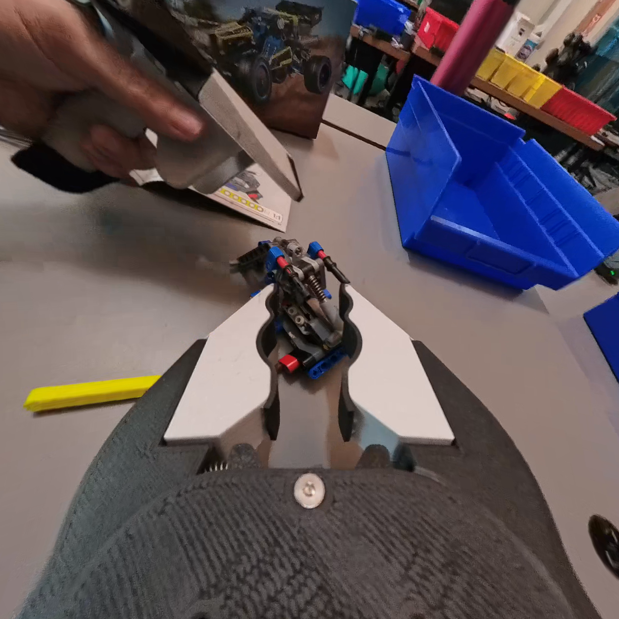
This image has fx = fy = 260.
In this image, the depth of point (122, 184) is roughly 22.2 centimeters.
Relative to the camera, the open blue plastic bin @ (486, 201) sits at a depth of 45.7 centimeters.
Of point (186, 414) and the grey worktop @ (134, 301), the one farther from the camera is the grey worktop @ (134, 301).
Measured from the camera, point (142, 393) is 13.9 centimeters away.
